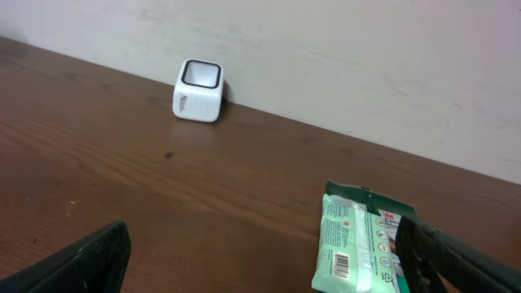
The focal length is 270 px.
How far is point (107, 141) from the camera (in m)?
0.405
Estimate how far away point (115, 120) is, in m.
0.455
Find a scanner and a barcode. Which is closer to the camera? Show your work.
Scanner: at (199, 90), depth ≈ 49.1 cm
Barcode: at (340, 264), depth ≈ 26.5 cm
Comparison: 26.5 < 49.1
Closer: barcode
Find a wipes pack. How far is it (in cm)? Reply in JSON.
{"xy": [346, 243], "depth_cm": 28.8}
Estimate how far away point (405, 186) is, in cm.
47.3
